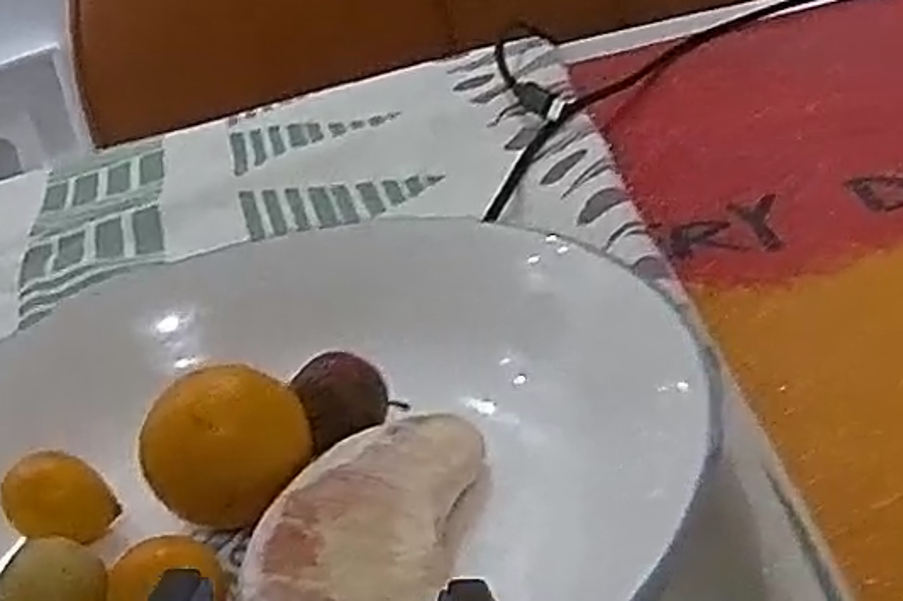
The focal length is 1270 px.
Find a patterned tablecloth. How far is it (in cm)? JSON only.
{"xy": [116, 200], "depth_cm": 50.8}
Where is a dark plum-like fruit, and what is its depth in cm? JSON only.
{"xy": [337, 391], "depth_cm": 28.6}
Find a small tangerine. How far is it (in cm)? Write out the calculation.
Position in the image: (61, 493)
Edges: (16, 462), (96, 541)
Span in the image = sqrt((96 - 16)^2 + (541 - 462)^2) = 112 px
Real span ≈ 2.7 cm
Distance from the camera = focal length * real span / span in the image = 1270 * 2.7 / 112 = 30.6 cm
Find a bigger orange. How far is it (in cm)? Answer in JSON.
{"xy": [227, 439], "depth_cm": 27.0}
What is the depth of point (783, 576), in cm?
21.8
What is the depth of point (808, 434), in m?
0.274
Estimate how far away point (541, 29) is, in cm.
81.1
